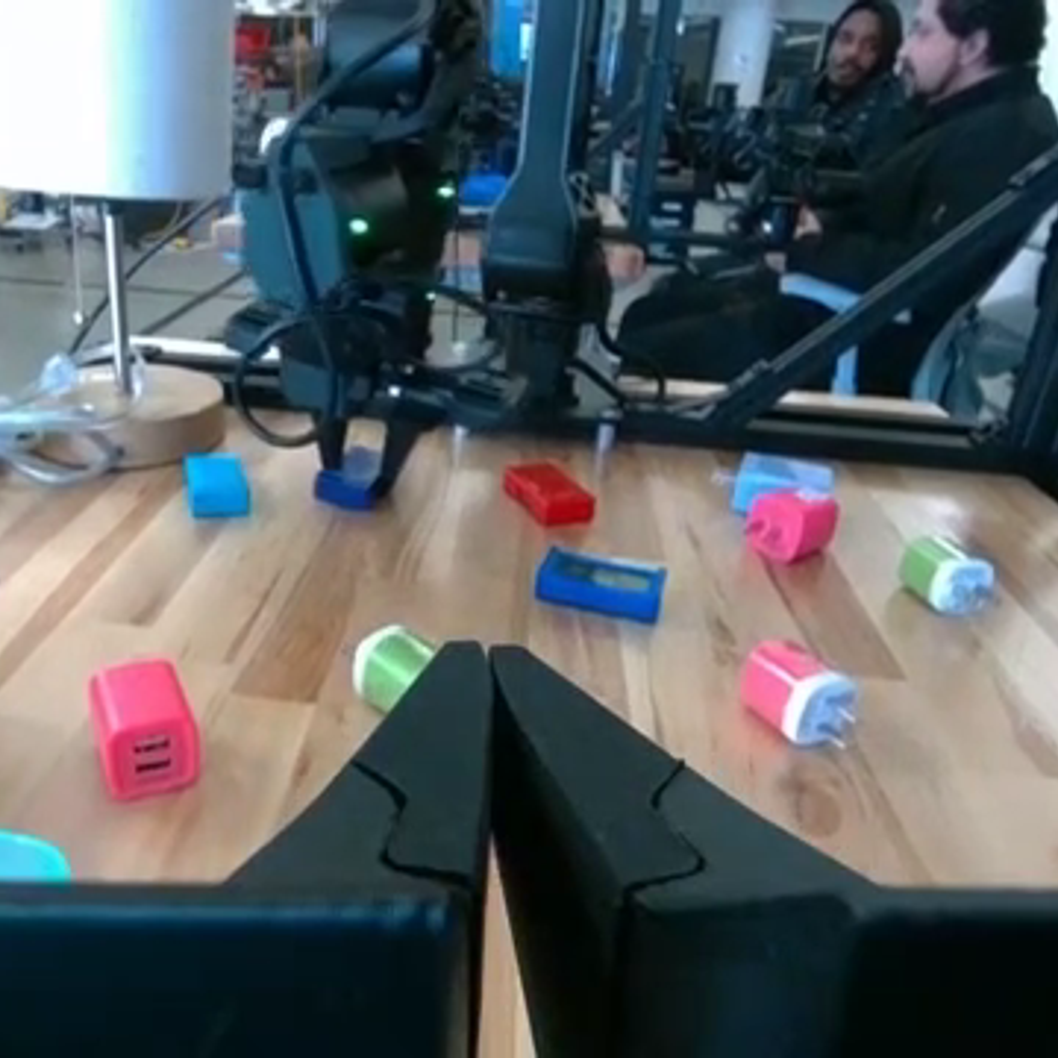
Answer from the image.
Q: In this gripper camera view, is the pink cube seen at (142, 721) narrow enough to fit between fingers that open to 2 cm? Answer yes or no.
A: no
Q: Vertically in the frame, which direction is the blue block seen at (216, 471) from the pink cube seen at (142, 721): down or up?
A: up
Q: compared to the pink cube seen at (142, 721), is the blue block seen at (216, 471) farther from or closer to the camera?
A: farther
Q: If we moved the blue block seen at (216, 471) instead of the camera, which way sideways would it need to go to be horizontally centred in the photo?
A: right
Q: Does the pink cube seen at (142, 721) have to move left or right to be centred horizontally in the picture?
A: right
